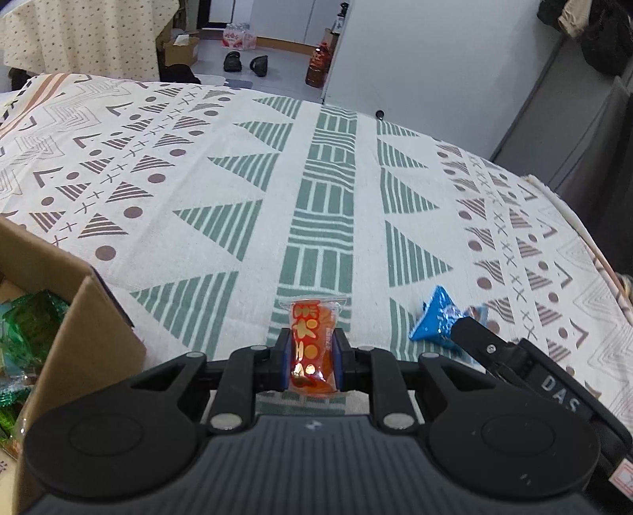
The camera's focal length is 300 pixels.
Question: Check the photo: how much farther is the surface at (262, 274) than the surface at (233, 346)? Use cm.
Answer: That's about 3.8 cm.

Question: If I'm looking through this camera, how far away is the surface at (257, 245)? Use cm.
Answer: 22.4 cm or so.

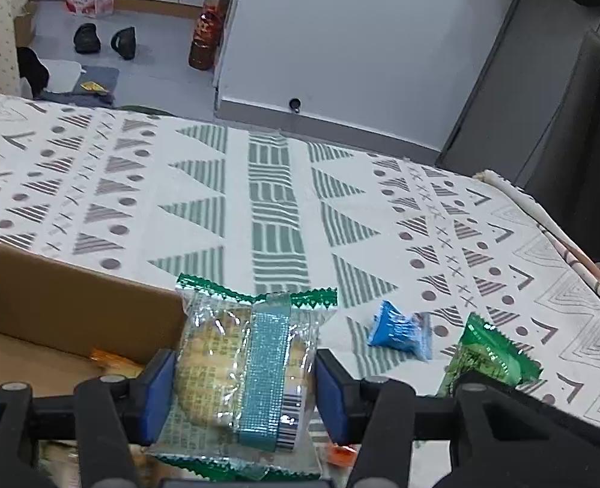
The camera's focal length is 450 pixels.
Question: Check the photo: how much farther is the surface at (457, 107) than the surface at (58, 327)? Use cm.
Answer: That's about 137.2 cm.

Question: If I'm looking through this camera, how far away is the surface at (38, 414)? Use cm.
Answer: 7.8 cm or so.

